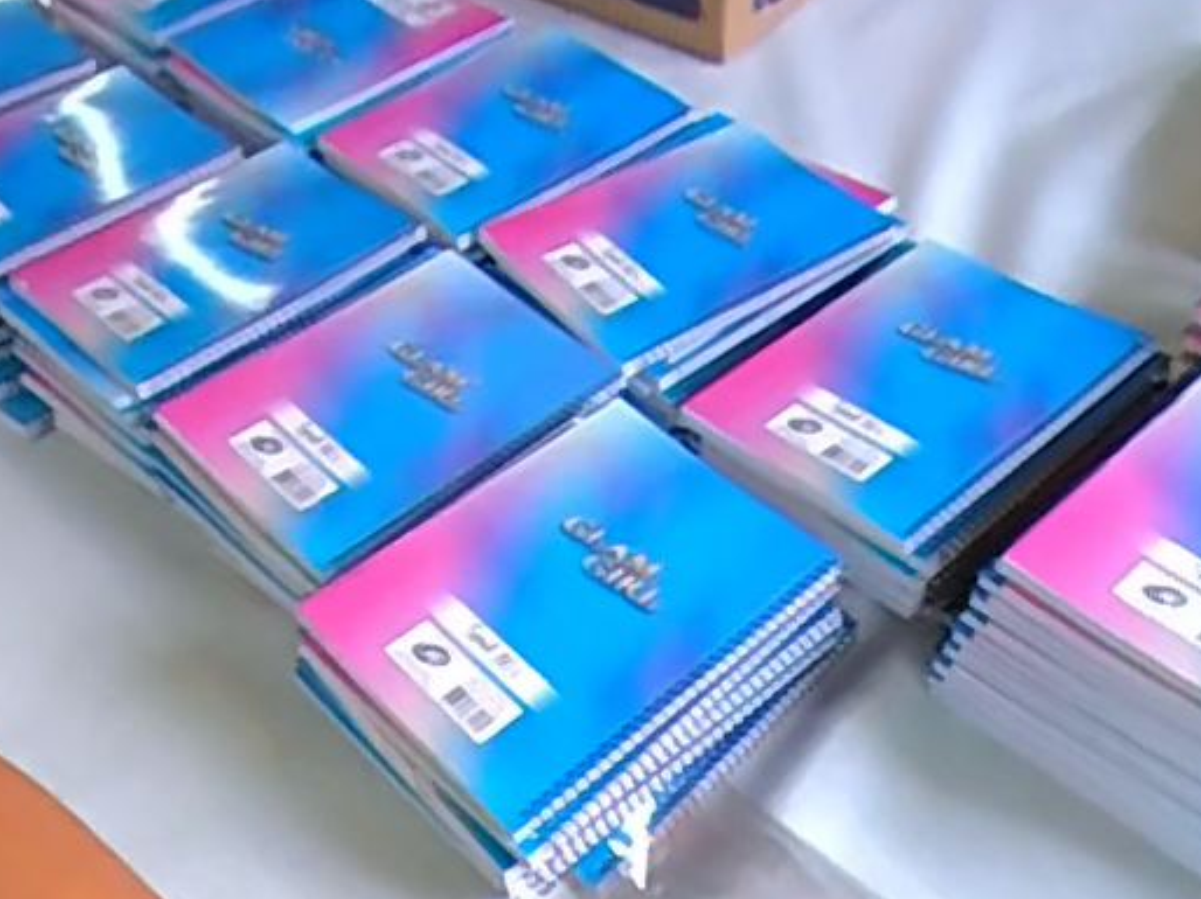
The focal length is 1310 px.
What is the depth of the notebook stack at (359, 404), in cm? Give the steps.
Opposite edges: (218, 513), (534, 307)
Real size ≈ 20.2 cm
Size in the image = √((534 − 218)² + (513 − 307)²) = 377 px
Distance = focal length × real size / size in the image = 1310 × 20.2 / 377 = 70.2 cm
